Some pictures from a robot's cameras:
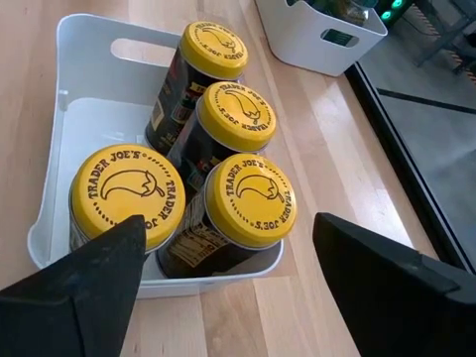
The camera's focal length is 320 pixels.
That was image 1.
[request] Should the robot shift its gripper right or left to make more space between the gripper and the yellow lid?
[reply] right
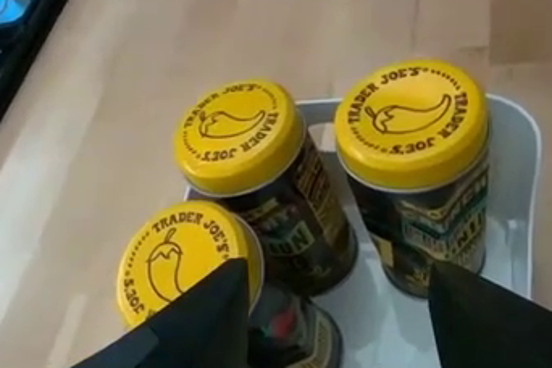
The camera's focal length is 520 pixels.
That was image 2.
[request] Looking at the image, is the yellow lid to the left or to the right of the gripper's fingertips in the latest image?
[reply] right
